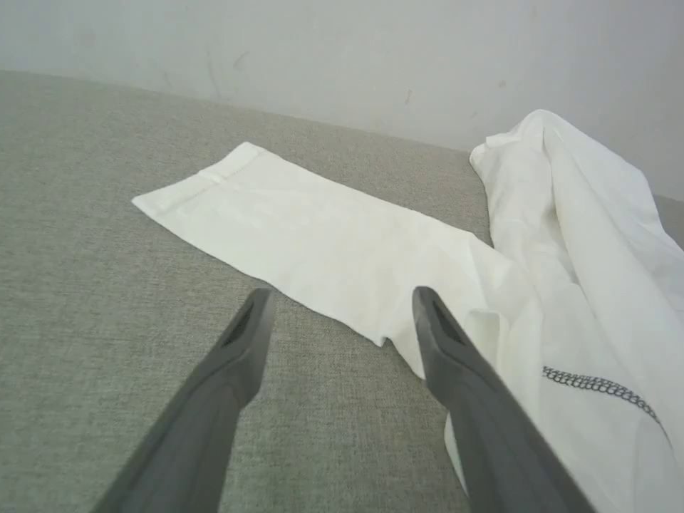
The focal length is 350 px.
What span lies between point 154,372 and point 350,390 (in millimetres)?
85

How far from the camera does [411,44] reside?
457 mm

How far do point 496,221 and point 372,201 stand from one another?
98 mm

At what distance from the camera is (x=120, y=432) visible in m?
0.13

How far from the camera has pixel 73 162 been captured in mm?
234

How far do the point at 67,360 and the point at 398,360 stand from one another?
14.7cm

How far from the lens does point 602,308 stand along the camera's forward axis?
198mm

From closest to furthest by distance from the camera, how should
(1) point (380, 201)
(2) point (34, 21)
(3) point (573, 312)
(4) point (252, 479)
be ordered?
(4) point (252, 479)
(3) point (573, 312)
(1) point (380, 201)
(2) point (34, 21)

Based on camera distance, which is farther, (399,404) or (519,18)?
(519,18)

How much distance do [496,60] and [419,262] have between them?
407mm

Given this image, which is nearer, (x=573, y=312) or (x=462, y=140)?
(x=573, y=312)

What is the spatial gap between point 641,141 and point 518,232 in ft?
1.71

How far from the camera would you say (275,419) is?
14.5 cm

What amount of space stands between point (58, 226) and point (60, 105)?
0.536 ft

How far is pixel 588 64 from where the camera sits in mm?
470

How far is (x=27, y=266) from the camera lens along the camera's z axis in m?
0.17

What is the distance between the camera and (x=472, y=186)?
1.089 feet

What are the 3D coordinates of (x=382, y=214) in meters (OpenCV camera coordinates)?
(0.028, -0.030, 0.245)

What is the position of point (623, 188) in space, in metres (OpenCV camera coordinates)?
(0.288, -0.070, 0.337)

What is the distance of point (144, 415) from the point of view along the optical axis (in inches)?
5.36

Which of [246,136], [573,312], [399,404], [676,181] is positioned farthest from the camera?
[676,181]

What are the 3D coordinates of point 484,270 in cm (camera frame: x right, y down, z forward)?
(8.7, 0.8, 20.7)

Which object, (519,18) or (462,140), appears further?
(462,140)
